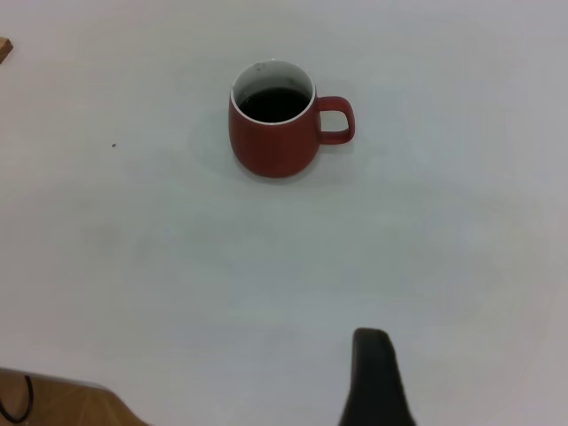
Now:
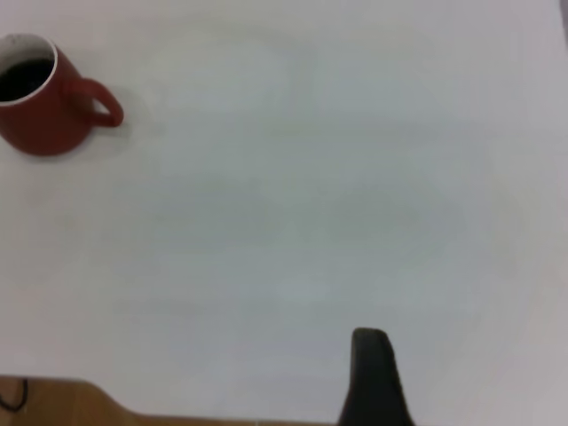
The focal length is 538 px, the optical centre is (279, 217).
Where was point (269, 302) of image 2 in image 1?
[292, 333]
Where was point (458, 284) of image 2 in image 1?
[483, 337]
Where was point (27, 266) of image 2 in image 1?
[62, 272]
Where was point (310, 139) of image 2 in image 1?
[346, 180]
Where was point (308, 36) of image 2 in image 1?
[353, 84]
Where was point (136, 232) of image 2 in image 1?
[169, 251]
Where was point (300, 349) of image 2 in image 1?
[318, 383]
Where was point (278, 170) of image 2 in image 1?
[312, 206]
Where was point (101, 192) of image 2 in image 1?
[141, 209]
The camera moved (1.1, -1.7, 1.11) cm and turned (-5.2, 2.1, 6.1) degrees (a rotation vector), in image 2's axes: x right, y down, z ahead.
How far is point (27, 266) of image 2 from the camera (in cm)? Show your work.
Same point in image 1: (62, 272)
Lens distortion: small
With the camera's turn undone = (62, 272) rotated by (5.2, -2.1, -6.1) degrees = (45, 247)
Disparity in y = 247 - 266 = -19 px
Pixels from centre = 247 - 217 = 30 px
Depth = (focal length * move down - pixels from centre * move ahead) / disparity = (538 * (-1.7) - 30 * 1.11) / (-19) = (-914.6 - 33.3) / (-19) = -947.9 / (-19) = 49.9 cm
